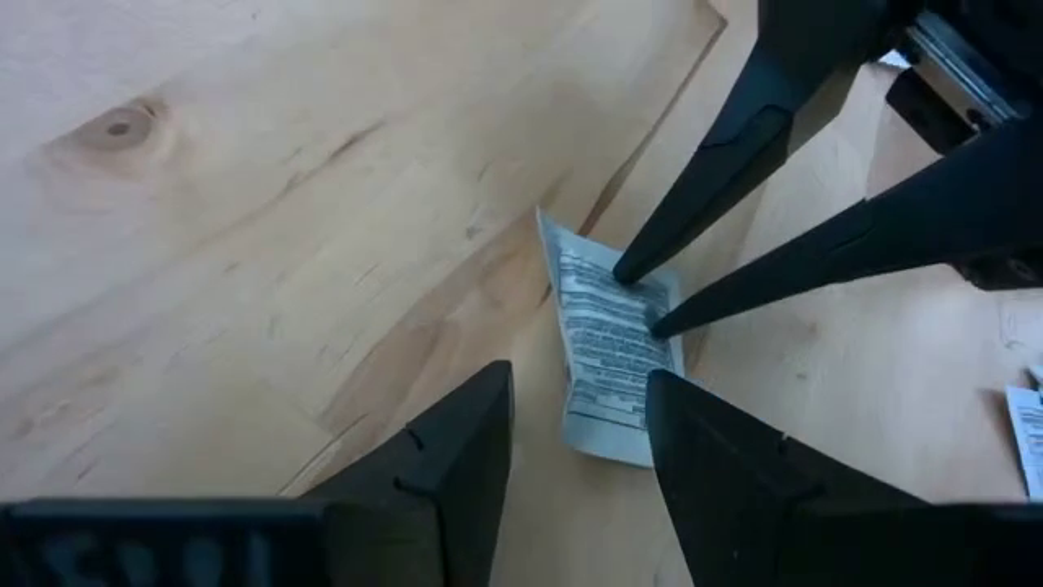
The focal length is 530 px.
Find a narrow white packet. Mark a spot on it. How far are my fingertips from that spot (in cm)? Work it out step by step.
Where the fingertips would meet: pixel (575, 390), depth ~ 11.0 cm
Narrow white packet: pixel (607, 310), depth ~ 13.0 cm
Ahead = object depth - fingertip depth = 13.0 - 11.0 = 2.0 cm
Right of the fingertips ~ 1.0 cm
Down from the fingertips ~ -1.6 cm
Straight-line distance = sqrt(ahead**2 + right**2 + down**2) = sqrt(2.0**2 + 1.0**2 + (-1.6)**2) = 2.7 cm
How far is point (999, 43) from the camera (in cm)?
9.6
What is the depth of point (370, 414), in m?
0.10
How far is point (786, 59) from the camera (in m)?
0.11
